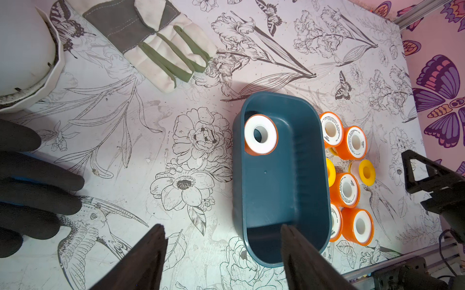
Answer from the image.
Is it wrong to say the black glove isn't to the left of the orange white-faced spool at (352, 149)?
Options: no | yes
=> yes
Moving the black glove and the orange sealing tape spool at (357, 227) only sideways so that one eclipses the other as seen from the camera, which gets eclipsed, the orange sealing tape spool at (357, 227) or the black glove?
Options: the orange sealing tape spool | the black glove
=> the orange sealing tape spool
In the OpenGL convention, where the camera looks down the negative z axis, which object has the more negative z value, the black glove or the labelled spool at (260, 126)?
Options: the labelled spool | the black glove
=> the labelled spool
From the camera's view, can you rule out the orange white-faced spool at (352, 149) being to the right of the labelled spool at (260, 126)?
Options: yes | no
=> no
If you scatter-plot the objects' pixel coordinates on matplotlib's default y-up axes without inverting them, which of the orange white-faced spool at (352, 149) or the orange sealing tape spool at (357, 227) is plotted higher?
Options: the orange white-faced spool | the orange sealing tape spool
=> the orange sealing tape spool
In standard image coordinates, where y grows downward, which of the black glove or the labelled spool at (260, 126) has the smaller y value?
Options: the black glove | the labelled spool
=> the labelled spool
